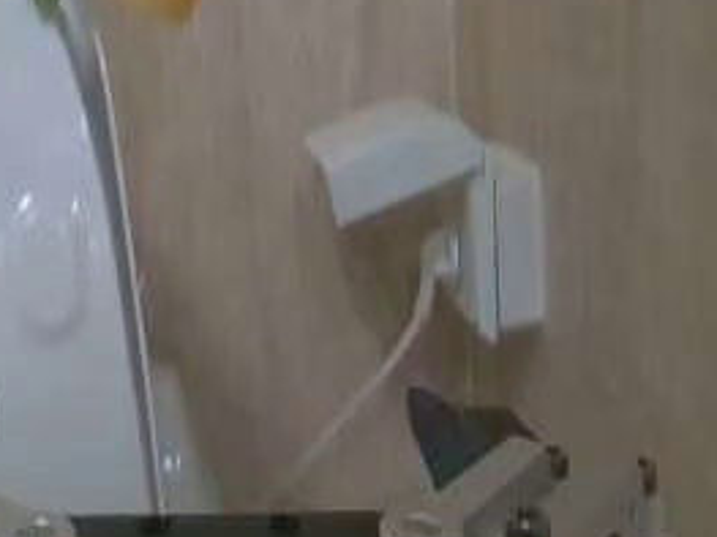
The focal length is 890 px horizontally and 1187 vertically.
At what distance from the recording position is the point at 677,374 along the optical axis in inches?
21.86

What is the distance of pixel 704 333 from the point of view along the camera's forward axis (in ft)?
1.73

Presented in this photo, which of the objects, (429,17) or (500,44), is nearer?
(500,44)

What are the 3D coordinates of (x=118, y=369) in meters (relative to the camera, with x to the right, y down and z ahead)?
(-0.108, 0.034, 0.390)

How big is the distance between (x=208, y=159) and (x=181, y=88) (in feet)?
0.17

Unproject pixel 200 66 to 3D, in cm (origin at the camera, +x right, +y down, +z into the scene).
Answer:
(-13.6, -13.0, 74.4)

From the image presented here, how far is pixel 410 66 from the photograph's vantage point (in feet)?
2.60

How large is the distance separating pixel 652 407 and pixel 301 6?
363mm

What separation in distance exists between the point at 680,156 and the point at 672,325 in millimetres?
76

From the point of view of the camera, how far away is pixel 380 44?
2.571 ft

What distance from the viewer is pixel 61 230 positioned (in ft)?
1.27

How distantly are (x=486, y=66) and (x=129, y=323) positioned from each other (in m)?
0.43

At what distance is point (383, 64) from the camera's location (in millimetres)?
787

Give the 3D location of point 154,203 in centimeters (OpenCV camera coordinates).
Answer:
(-17.8, -4.2, 75.2)

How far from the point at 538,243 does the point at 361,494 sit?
0.26 meters

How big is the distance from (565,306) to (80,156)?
0.39 metres

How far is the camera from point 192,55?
2.429 ft

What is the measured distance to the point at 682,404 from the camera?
0.55 meters

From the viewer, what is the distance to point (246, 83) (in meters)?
0.76
